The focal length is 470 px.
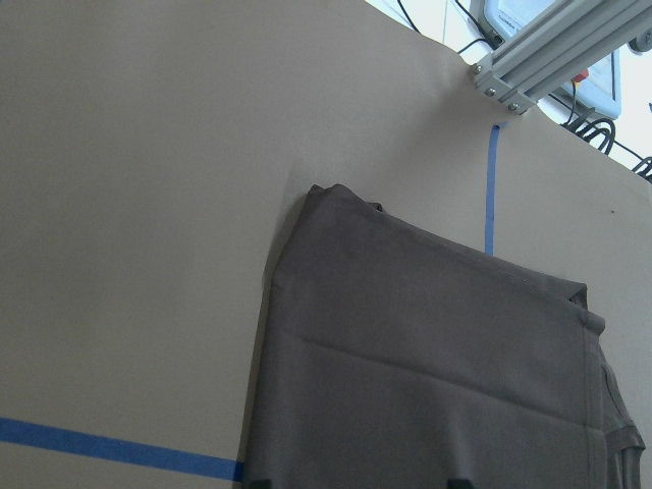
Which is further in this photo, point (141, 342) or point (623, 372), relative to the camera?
point (623, 372)

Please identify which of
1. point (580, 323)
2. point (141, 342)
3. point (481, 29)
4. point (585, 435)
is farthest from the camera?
point (481, 29)

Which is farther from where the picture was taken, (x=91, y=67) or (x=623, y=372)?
(x=623, y=372)

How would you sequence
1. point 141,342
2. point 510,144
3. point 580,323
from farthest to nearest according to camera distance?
1. point 510,144
2. point 580,323
3. point 141,342

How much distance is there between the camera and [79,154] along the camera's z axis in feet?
0.91

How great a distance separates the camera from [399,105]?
419 mm

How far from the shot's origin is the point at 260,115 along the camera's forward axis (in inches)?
13.58

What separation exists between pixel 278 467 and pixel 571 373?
28.4 centimetres

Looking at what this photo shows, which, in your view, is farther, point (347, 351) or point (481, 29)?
point (481, 29)

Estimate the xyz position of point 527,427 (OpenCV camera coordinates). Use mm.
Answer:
(159, 143, 375)

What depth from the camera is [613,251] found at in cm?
51.3

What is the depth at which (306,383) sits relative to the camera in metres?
0.30

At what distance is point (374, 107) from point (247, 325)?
0.721 feet

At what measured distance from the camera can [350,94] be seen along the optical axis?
39.5 cm

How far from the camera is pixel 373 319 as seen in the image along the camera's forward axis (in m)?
0.34

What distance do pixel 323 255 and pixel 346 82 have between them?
15.9 centimetres

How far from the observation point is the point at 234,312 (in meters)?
0.29

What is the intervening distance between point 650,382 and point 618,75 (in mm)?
579

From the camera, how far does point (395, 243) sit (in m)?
0.37

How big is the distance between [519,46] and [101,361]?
0.42 m

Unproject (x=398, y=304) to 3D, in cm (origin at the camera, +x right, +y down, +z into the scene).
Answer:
(5.4, 4.2, 35.3)

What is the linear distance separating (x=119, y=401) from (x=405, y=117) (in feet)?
1.03

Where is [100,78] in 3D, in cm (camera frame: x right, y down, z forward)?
(-14.1, -10.5, 29.6)
